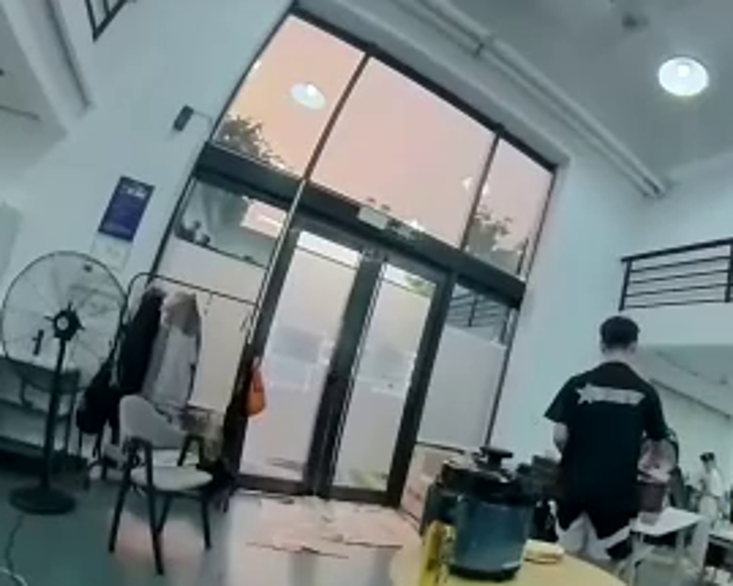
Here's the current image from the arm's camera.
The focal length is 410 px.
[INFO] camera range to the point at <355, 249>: 4132 millimetres.
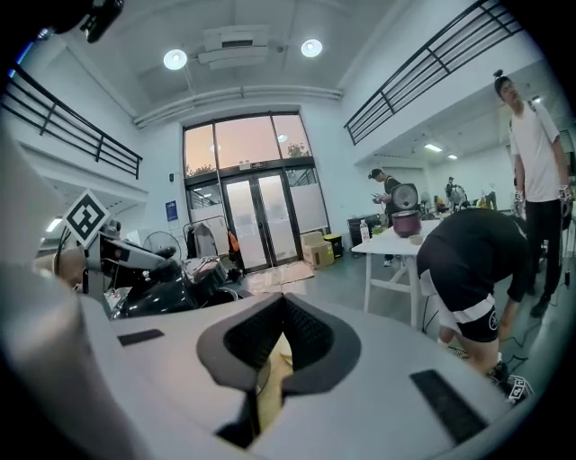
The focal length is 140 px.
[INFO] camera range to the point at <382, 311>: 1059 millimetres.
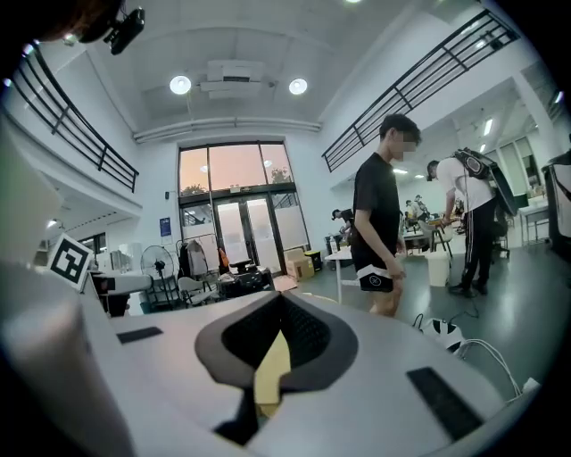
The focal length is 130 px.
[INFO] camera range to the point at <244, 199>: 3683 millimetres.
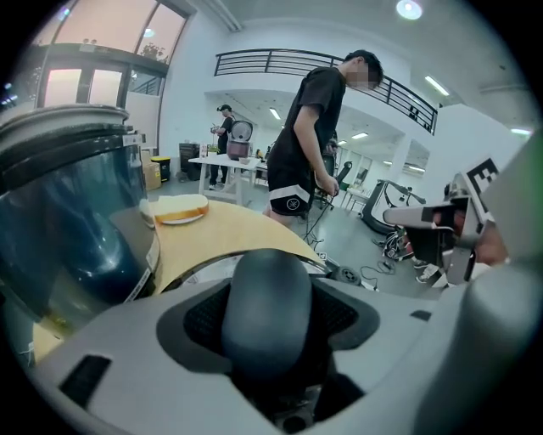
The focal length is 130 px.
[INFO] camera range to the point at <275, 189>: 669 millimetres.
